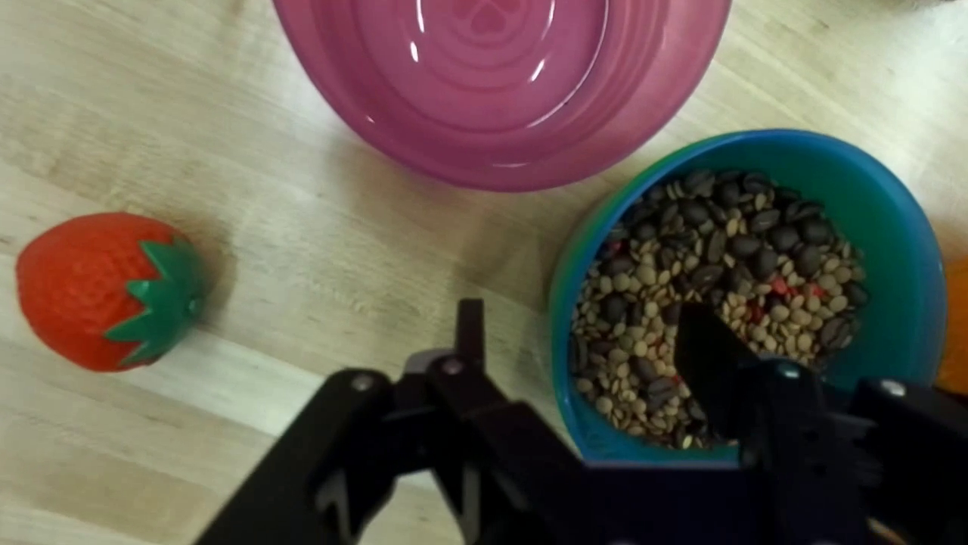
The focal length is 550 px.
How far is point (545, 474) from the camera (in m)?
0.083
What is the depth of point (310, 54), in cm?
13.2
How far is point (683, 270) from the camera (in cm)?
17.9
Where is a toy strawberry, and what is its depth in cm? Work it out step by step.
Location: (107, 292)
Opposite edges: (73, 219), (155, 361)
Apparent size = √((155 - 73)² + (361 - 219)²) = 164 px
True size ≈ 4.4 cm
Depth = focal length · true size / apparent size = 550 · 4.4 / 164 = 14.8 cm
